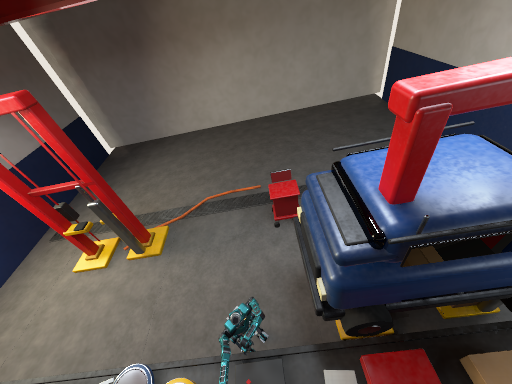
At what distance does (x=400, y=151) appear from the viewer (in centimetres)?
133.2

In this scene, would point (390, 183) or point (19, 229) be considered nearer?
point (390, 183)

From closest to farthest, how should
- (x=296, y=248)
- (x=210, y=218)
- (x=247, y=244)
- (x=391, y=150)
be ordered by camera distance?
(x=391, y=150) < (x=296, y=248) < (x=247, y=244) < (x=210, y=218)

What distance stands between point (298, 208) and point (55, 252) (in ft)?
20.196

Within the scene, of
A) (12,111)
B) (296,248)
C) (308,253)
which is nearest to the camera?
(308,253)

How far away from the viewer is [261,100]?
837.1 centimetres

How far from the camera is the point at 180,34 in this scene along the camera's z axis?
6871 millimetres

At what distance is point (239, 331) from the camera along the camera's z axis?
2401mm

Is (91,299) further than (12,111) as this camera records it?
Yes

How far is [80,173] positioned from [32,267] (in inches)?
140.71

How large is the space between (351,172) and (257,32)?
7.061 meters

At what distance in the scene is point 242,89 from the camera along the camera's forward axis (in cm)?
806.6

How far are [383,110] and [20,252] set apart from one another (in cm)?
1104.4

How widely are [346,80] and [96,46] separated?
27.900ft

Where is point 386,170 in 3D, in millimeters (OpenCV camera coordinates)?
(914, -151, 1531)

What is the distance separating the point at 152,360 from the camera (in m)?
3.253

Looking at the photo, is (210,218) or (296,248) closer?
(296,248)

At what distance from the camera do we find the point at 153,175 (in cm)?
707.2

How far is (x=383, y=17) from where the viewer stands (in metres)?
6.886

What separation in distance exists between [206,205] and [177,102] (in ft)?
16.157

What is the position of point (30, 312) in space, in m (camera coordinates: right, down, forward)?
(-4.369, 2.335, 4.234)

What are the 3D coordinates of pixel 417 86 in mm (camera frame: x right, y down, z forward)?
(835, -546, 1130)

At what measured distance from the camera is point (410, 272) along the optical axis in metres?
1.642
